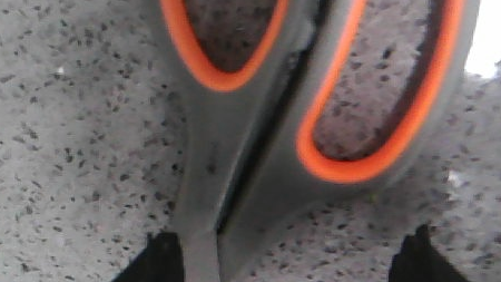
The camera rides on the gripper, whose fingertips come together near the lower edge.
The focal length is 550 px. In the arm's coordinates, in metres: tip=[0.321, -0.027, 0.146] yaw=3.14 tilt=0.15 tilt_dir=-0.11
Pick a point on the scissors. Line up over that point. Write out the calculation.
Scissors: at (256, 165)
Where the gripper would land: (301, 218)
Gap right in the picture ≈ -0.012 m
Gap up in the picture ≈ 0.013 m
Picture right, in the arm's axes = (cos(yaw), sin(yaw)) = (cos(3.14), sin(3.14)) = (-1.000, 0.002)
Picture up, in the arm's axes = (-sin(yaw), cos(yaw)) = (-0.002, -1.000)
Move = gap right × picture right + gap up × picture up = -0.012 × (-1.000, 0.002) + 0.013 × (-0.002, -1.000) = (0.012, -0.013) m
Target = tip + move = (0.321, -0.027) + (0.012, -0.013) = (0.333, -0.040) m
Distance to move = √(0.012² + (-0.013)²) = 0.018 m
Lined up already (within 0.02 m)? 0.018 < 0.02, so yes
